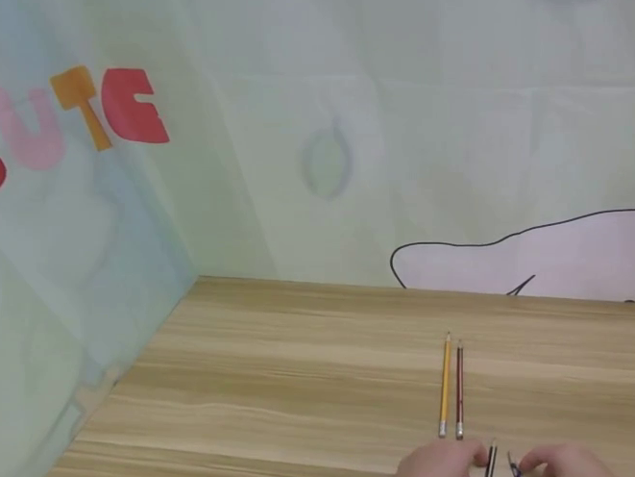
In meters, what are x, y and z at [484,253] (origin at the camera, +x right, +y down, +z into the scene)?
(0.227, 0.022, 0.615)

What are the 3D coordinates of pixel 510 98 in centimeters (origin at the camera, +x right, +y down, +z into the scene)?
(19.9, -16.2, 47.0)

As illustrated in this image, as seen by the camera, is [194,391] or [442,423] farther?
[194,391]

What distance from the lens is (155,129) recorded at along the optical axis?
2.070 feet

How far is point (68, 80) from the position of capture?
553mm

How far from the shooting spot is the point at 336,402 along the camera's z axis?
1.770 ft

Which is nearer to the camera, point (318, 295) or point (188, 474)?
point (188, 474)

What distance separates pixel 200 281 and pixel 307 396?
302 mm

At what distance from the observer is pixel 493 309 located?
0.632m

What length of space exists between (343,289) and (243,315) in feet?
0.486

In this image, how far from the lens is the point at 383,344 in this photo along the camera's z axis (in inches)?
23.88

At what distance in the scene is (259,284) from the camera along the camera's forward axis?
29.42 inches

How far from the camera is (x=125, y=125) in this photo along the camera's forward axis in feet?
2.065

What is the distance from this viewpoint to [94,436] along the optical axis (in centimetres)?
56.4

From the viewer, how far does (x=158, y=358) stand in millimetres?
647

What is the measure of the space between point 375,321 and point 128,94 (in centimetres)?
43.0

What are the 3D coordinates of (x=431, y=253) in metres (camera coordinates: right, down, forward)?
(0.159, 0.023, 0.642)

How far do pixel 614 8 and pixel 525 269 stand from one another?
354 mm

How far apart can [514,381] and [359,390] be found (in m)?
0.186

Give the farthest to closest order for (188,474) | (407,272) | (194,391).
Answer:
(407,272) → (194,391) → (188,474)

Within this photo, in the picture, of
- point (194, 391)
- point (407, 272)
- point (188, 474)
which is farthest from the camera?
point (407, 272)

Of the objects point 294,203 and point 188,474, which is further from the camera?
point 294,203

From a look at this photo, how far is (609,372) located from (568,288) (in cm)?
15.1
